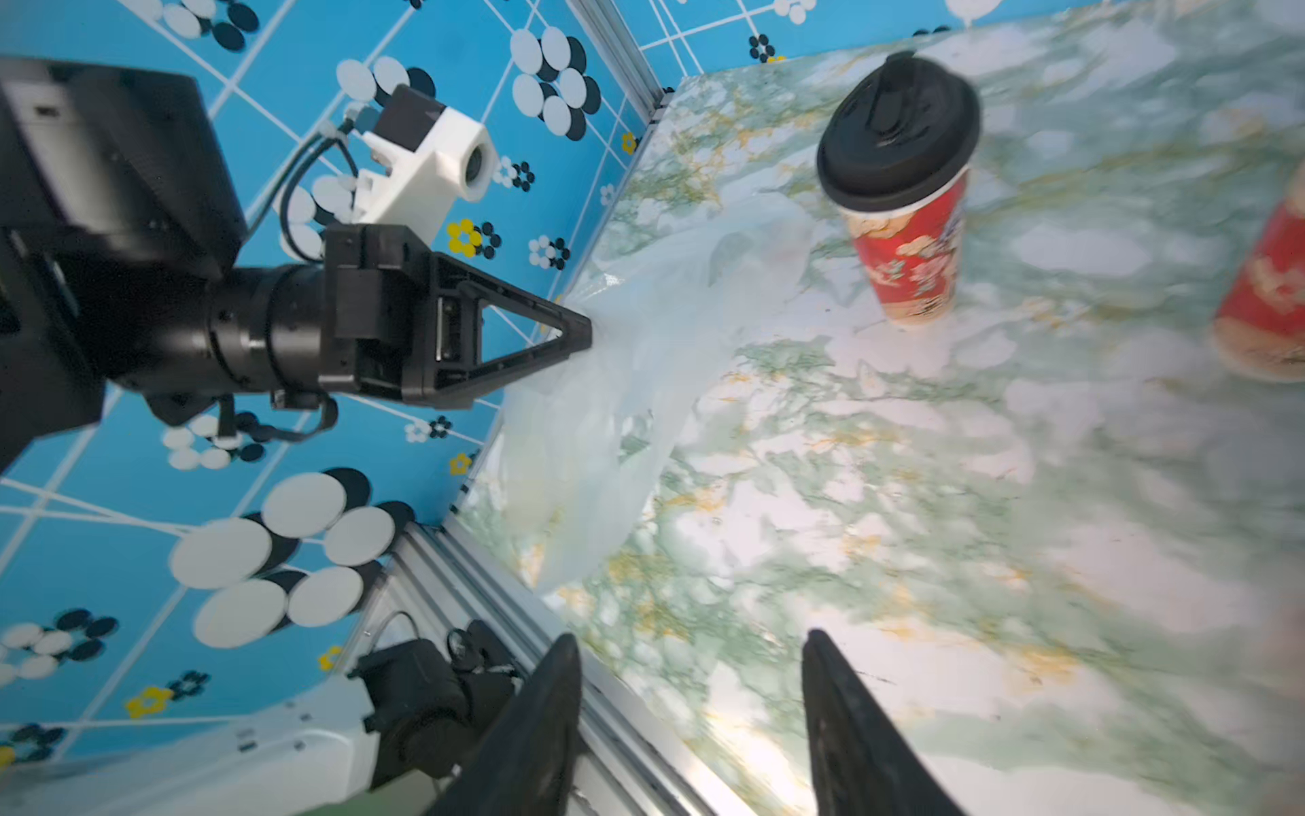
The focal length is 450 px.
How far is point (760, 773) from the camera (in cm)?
32.7
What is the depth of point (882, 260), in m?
0.313
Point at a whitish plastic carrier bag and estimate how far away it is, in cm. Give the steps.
Position in the image: (754, 245)
Edges: (511, 543), (743, 203)
Size in the image = √((743 − 511)² + (543 − 203)²) = 412 px
Real size ≈ 45.8 cm
Depth = focal length × real size ÷ size in the image = 450 × 45.8 ÷ 412 = 50.0 cm
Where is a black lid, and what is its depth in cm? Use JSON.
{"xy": [899, 137], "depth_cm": 25.5}
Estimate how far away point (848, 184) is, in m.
0.271
